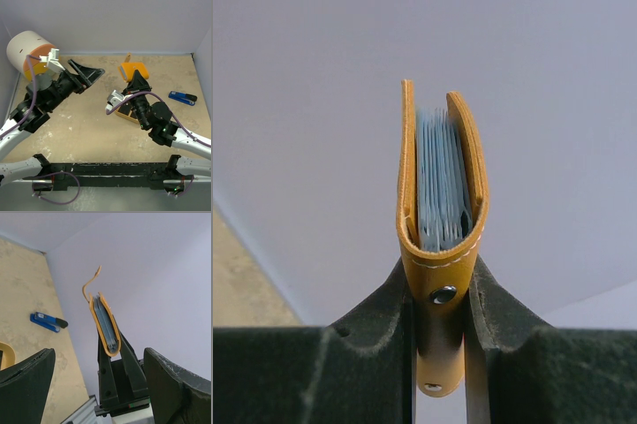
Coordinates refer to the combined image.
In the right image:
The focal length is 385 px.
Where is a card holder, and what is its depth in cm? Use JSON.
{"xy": [441, 190], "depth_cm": 10.1}
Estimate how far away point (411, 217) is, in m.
0.094
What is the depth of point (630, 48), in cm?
58.2
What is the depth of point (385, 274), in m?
0.739
